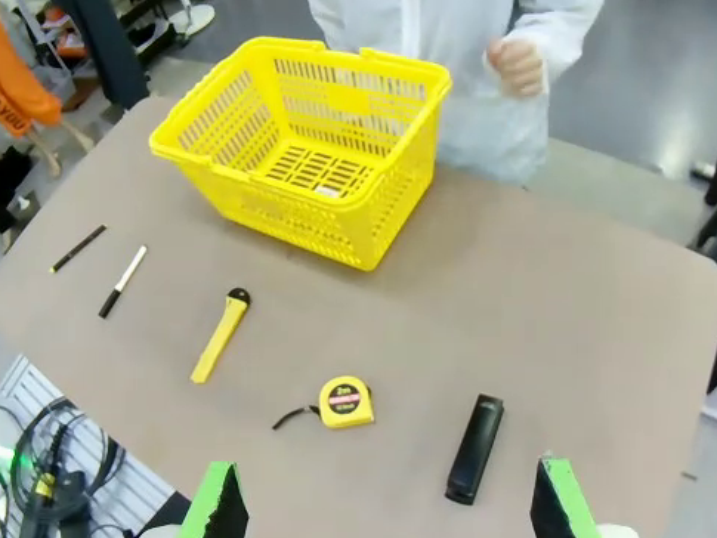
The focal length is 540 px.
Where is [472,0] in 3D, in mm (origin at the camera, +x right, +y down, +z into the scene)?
(165, -404, 723)

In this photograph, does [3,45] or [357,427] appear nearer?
[357,427]

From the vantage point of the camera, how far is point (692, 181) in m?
1.833

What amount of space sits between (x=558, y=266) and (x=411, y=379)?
24.6cm

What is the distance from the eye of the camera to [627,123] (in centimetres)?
205.1

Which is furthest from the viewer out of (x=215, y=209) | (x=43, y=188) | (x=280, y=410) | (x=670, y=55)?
(x=43, y=188)

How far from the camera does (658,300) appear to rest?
0.619 m

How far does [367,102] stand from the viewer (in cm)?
75.8

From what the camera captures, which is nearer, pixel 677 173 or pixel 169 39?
pixel 677 173

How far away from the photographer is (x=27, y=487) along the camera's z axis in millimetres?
771

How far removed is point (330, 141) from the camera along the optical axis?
859 mm

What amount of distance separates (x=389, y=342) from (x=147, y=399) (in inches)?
13.50

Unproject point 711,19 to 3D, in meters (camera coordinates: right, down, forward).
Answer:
(2.047, -1.520, 2.438)

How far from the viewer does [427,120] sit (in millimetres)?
621

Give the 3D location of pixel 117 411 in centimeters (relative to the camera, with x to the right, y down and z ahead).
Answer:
(-34.1, 19.5, 68.5)

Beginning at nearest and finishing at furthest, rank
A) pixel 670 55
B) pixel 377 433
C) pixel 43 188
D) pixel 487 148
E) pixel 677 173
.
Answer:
pixel 377 433 < pixel 487 148 < pixel 677 173 < pixel 670 55 < pixel 43 188

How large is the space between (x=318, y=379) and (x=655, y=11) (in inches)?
119.99

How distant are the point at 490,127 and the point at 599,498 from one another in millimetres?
621

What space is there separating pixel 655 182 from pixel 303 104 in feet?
5.313

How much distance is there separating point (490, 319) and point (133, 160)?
75.4 cm

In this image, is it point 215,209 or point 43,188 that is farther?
point 43,188

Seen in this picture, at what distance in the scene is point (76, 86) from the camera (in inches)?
117.88

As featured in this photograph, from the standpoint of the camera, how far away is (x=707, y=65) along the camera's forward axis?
222.3 cm
